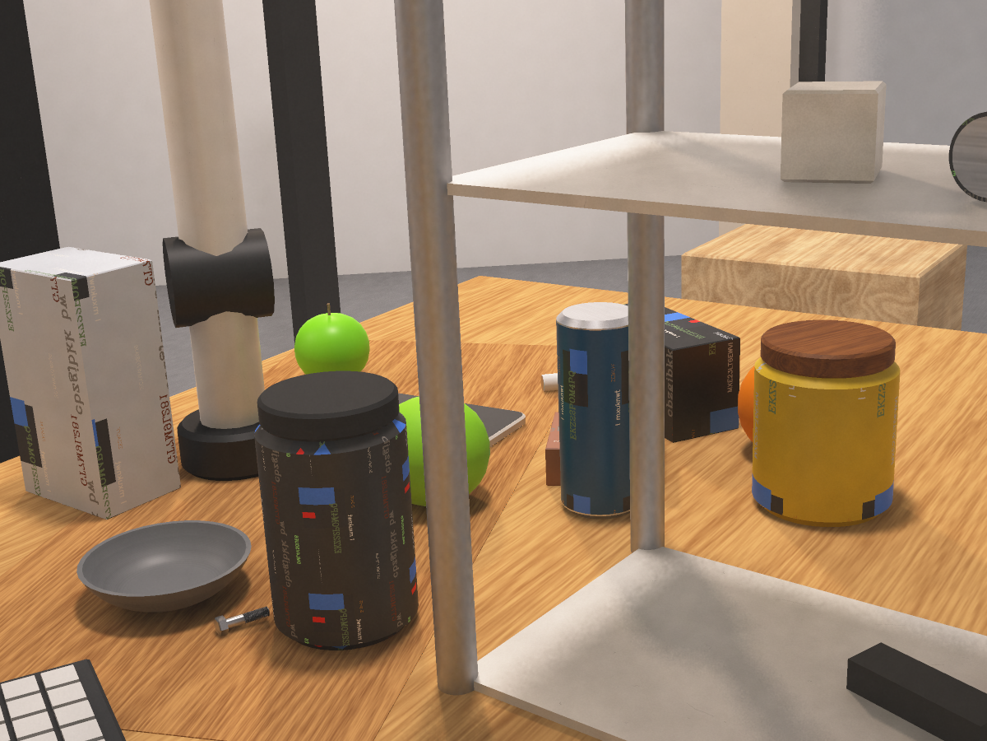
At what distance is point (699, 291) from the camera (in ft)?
6.986

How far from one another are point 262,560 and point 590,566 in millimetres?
203

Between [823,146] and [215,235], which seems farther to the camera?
[215,235]

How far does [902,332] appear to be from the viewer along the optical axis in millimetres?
1199

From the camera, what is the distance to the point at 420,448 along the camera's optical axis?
819 millimetres

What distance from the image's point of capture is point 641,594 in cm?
71.8

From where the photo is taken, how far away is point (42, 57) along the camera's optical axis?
13.434 ft

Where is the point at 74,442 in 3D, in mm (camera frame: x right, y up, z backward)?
(-282, -48, -857)

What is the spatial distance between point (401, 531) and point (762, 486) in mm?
263

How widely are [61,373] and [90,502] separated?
0.299ft

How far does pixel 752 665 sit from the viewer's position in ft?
2.105

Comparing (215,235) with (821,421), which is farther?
(215,235)

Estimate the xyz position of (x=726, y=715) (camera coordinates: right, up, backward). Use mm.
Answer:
(110, -163, -600)

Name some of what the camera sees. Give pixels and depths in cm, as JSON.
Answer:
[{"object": "bolt", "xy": [238, 620], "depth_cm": 70.6}]

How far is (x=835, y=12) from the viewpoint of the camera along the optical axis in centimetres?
423.5

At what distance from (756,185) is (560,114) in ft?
12.563

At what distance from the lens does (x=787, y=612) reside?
2.270 ft

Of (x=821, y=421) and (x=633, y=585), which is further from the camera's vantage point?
(x=821, y=421)
